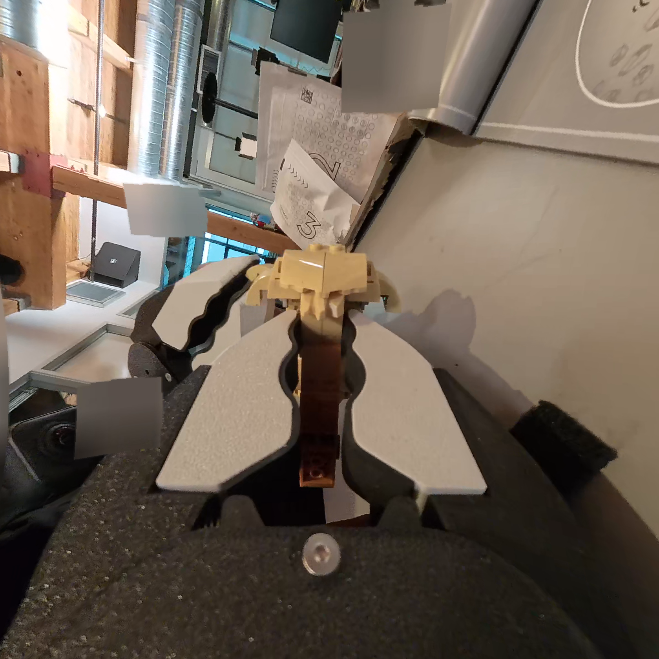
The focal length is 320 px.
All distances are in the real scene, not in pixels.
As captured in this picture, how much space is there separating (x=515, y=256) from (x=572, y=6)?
9.9 cm

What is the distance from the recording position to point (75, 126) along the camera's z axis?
3.576 metres

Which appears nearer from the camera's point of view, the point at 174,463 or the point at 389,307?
the point at 174,463

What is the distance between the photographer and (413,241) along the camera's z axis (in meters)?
0.231

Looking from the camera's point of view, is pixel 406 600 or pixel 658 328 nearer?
pixel 406 600

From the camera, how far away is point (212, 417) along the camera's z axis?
0.250 ft

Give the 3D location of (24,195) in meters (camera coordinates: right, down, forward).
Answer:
(-2.614, -1.142, 2.653)

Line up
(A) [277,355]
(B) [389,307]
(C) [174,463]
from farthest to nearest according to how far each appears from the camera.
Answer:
(B) [389,307]
(A) [277,355]
(C) [174,463]

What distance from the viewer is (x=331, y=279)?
0.114 meters

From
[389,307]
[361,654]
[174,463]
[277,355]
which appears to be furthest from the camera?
[389,307]

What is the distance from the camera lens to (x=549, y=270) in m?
0.110

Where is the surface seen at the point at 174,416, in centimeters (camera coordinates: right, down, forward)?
(-3.8, 2.1, 7.6)

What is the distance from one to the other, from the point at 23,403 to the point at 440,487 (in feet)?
10.317

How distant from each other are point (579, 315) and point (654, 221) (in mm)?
28

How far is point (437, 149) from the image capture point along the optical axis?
0.758 ft

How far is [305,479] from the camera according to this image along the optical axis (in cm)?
13.9

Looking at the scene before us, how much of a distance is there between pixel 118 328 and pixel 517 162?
380.4 centimetres

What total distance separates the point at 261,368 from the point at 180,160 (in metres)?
5.956

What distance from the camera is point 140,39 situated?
367.1 cm

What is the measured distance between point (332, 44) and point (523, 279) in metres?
5.569

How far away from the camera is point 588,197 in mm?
104

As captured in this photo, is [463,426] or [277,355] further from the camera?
[277,355]

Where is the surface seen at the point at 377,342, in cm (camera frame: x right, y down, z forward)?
(1.6, 0.4, 10.6)
